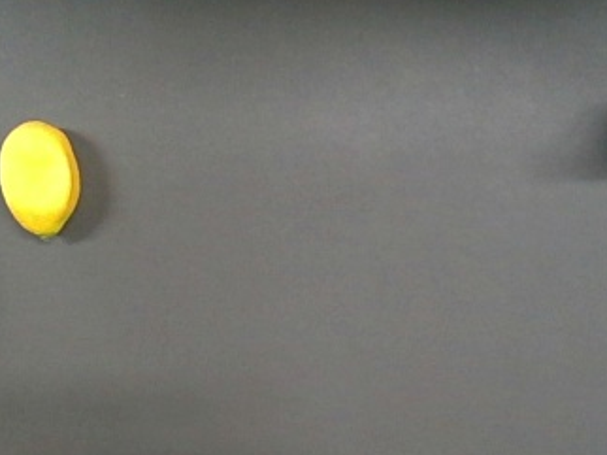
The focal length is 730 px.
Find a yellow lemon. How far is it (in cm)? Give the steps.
Location: (40, 168)
Endpoints: (39, 121), (39, 236)
Size in pixels = 236 - 121 = 115 px
Physical size ~ 8.6 cm
Distance = focal length * physical size / size in pixels = 730 * 8.6 / 115 = 54.6 cm
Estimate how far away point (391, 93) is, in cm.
57.1
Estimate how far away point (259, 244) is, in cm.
58.7
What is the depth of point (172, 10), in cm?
55.8
